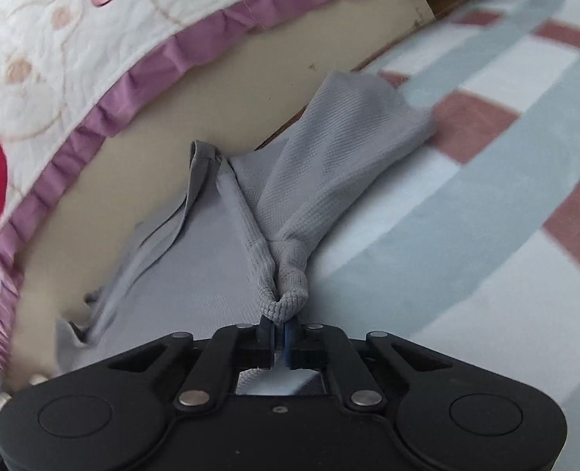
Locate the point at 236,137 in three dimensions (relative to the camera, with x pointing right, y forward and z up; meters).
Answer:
(-0.064, 0.336, 0.121)

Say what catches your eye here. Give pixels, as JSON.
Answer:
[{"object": "checked blanket", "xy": [480, 231]}]

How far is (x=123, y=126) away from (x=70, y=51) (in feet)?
0.42

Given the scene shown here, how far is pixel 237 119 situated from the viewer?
1.060 ft

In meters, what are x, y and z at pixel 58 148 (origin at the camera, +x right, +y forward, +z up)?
(-0.290, 0.261, 0.116)

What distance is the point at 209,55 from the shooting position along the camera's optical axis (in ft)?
0.85

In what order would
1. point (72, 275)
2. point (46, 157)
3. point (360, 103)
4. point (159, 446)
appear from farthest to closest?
point (72, 275) → point (46, 157) → point (360, 103) → point (159, 446)

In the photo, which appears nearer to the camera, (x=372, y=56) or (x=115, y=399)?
(x=115, y=399)

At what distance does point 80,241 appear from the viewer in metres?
0.35

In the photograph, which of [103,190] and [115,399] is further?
[103,190]

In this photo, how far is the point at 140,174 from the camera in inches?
12.90

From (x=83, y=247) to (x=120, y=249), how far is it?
0.216ft

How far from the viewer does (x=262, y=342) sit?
92mm

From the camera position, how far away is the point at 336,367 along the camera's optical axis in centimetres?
6.9

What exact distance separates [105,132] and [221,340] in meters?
0.31

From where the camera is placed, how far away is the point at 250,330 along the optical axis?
97mm

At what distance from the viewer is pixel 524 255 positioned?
9.8 centimetres

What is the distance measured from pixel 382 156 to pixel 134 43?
28.5 cm
